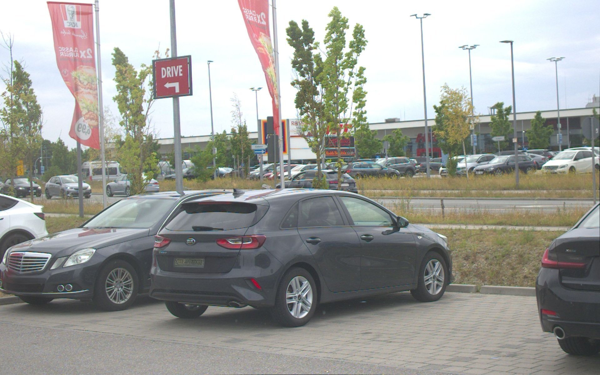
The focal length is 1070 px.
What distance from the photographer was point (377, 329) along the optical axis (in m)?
11.2

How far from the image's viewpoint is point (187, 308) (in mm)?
11959

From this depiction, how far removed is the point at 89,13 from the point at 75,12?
1.44 feet

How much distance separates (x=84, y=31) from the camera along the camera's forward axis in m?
28.9

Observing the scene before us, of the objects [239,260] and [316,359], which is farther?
[239,260]

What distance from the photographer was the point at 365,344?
10.2 m

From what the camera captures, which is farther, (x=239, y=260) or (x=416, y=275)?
(x=416, y=275)

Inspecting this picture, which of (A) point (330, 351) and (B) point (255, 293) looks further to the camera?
(B) point (255, 293)

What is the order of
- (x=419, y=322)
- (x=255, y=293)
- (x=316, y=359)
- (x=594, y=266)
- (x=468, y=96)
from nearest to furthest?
(x=594, y=266) < (x=316, y=359) < (x=255, y=293) < (x=419, y=322) < (x=468, y=96)

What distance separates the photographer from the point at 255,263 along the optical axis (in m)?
10.9

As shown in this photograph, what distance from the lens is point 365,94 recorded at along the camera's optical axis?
20103 mm

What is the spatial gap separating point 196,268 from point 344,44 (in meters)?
10.1

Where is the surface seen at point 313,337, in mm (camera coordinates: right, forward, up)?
(157, 10732, -1528)

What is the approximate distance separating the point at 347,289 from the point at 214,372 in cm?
322

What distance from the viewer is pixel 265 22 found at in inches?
919

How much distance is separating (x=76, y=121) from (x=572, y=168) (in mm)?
39380

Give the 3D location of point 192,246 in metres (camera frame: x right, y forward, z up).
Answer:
(-1.12, 11.33, -0.66)

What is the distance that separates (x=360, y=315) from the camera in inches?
490

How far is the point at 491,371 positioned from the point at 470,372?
0.17 m

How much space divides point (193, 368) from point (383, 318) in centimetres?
347

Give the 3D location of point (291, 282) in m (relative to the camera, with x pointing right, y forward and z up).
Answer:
(-0.07, 11.02, -1.01)

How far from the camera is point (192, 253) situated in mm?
11292

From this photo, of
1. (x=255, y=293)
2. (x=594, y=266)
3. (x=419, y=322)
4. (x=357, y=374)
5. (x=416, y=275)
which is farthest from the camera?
(x=416, y=275)
